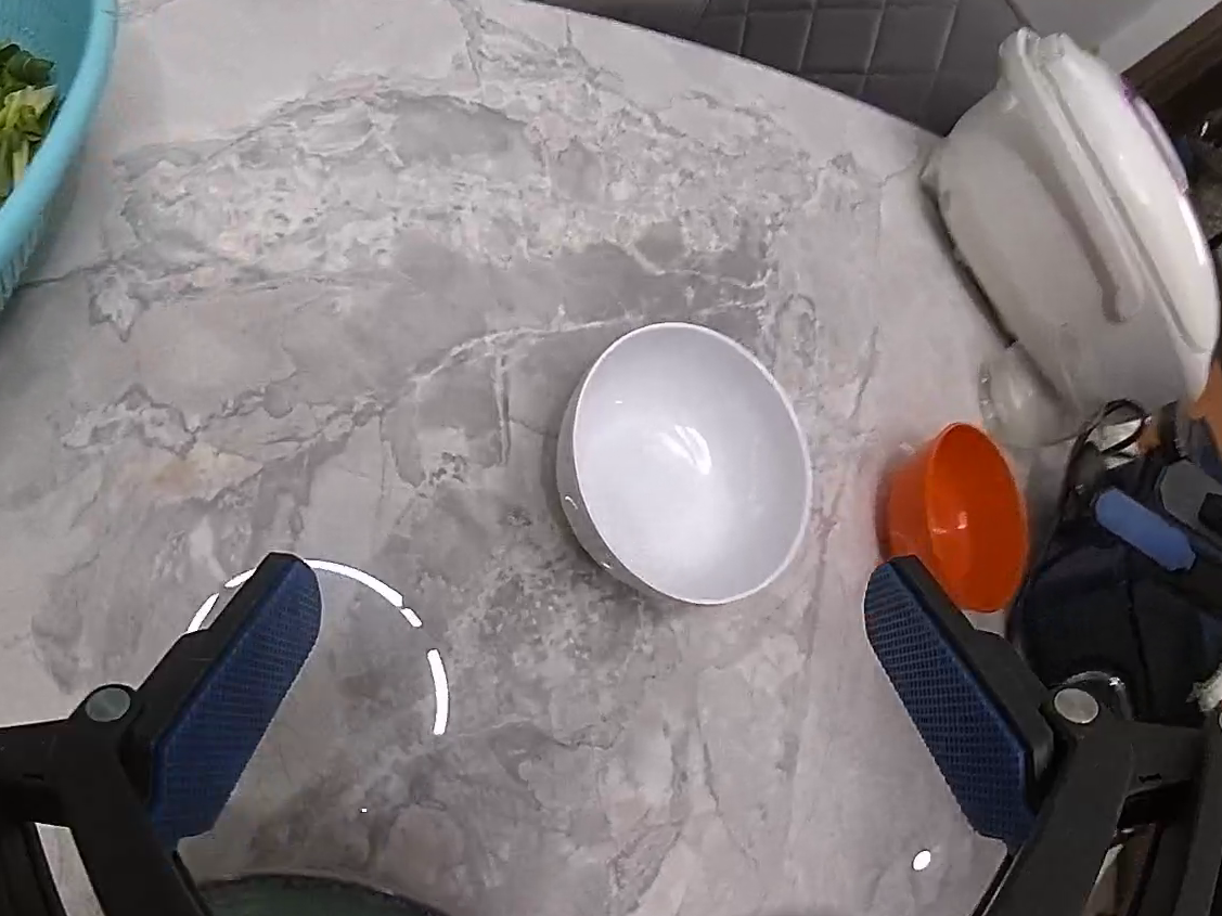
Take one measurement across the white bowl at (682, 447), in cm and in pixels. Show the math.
Actual size ~ 11.2 cm
Opposite edges: (654, 593), (719, 334)
Size in the image = sqrt((719 - 654)**2 + (593 - 334)**2) = 267 px
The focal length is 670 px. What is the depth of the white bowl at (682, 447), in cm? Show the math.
Depth = focal length * actual size / size in the image = 670 * 11.2 / 267 = 28.1 cm
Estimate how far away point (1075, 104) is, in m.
0.36
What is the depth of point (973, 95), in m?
0.68
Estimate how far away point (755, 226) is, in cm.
39.4
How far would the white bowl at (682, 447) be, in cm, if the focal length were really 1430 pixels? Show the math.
Depth = focal length * actual size / size in the image = 1430 * 11.2 / 267 = 60.0 cm
